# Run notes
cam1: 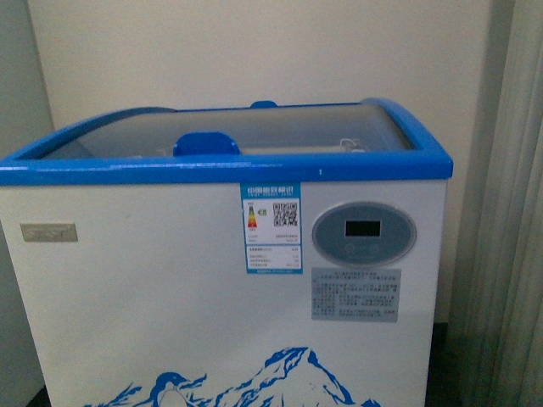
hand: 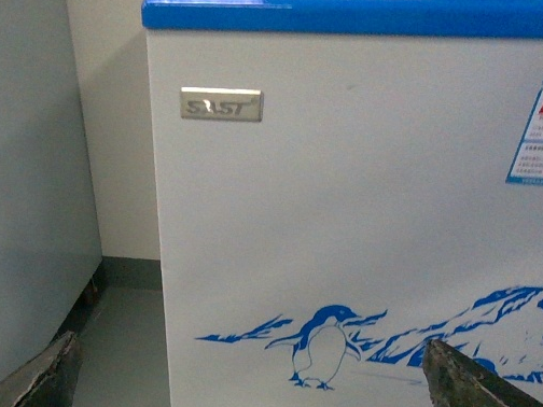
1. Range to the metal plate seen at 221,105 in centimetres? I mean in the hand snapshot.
Maybe 35.8 centimeters.
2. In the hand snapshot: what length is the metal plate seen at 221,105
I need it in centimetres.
6.9 centimeters end to end.
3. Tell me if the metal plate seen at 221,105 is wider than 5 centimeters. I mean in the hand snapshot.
No.
